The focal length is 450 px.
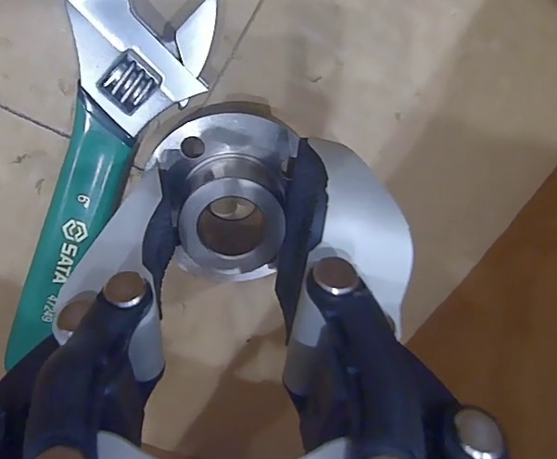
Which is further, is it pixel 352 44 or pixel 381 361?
pixel 352 44

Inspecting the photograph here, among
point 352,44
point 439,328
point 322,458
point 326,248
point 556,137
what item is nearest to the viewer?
point 322,458

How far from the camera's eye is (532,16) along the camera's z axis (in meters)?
0.118

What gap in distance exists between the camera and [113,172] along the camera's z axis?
12.4 cm

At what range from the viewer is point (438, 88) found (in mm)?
124

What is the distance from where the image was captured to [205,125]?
4.53 inches

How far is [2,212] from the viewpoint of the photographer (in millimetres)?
128

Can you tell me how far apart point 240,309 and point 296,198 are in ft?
0.189

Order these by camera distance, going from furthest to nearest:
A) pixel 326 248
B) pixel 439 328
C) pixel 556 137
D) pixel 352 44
pixel 439 328 > pixel 556 137 > pixel 352 44 > pixel 326 248

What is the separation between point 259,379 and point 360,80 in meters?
0.112

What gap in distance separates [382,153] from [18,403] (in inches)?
4.23

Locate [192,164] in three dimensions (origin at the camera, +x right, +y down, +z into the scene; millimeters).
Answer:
(-24, -18, 117)

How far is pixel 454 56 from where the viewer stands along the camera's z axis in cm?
12.0

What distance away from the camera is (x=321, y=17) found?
0.360ft

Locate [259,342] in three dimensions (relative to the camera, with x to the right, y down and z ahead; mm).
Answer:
(-8, 39, 161)

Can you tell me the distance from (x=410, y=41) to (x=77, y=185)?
101mm

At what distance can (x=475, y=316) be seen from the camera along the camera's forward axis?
153 millimetres

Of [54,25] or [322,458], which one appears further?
[54,25]

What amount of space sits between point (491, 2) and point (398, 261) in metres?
0.077

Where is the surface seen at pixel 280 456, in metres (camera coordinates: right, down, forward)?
(0.000, 0.094, 0.193)

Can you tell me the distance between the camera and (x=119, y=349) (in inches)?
3.03

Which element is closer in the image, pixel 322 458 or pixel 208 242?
pixel 322 458

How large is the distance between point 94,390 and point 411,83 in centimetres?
10.7
